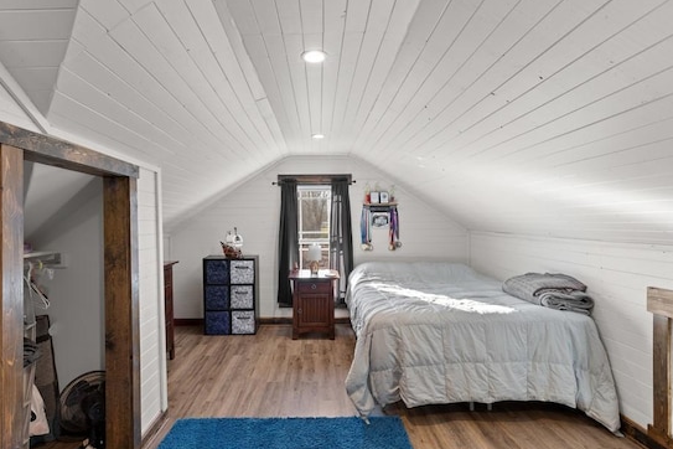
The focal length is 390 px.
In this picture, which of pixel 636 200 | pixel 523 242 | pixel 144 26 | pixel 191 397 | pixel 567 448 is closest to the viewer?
pixel 144 26

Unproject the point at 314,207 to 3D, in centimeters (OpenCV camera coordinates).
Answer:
(-30, -21, 511)

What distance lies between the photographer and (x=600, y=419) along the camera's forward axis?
8.30 ft

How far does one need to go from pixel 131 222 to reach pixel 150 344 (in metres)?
0.79

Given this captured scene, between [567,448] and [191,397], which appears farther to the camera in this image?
[191,397]

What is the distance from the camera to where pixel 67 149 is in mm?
1503

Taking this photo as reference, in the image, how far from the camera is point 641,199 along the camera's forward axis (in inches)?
73.8

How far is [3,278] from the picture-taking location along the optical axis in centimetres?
116

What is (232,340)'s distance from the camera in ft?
14.0

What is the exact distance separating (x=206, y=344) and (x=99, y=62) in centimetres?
349

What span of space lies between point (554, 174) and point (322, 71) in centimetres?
131

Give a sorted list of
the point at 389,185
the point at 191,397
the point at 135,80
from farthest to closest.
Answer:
the point at 389,185 → the point at 191,397 → the point at 135,80

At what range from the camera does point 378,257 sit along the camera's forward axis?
500 centimetres

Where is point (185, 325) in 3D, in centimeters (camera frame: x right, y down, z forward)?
(-190, 127, 483)

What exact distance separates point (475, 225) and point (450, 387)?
231cm

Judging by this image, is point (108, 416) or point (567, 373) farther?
point (567, 373)

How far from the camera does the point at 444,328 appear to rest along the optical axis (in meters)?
2.67

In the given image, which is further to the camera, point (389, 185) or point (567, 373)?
point (389, 185)

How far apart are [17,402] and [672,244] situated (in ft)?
9.87

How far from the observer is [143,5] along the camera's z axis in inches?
43.6

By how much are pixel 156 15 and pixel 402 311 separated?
226cm

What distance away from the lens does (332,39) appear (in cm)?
161

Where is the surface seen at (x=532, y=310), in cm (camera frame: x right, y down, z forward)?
(135, 60, 280)
